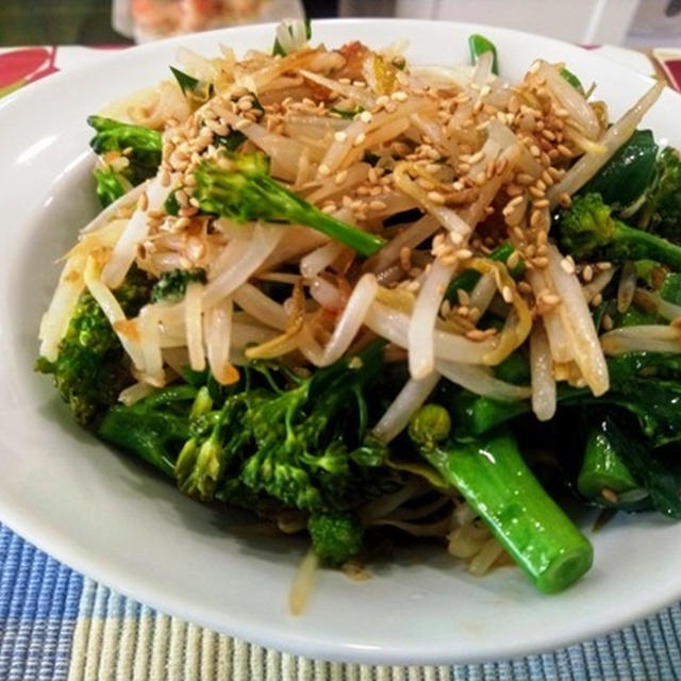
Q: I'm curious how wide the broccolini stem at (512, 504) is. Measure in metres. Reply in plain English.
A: Somewhere near 0.016 m.
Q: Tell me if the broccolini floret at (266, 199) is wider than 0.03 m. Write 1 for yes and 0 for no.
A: 0
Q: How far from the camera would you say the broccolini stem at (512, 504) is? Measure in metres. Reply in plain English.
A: Estimated at 0.369 m.
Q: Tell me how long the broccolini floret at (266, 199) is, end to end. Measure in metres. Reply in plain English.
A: Approximately 0.052 m.
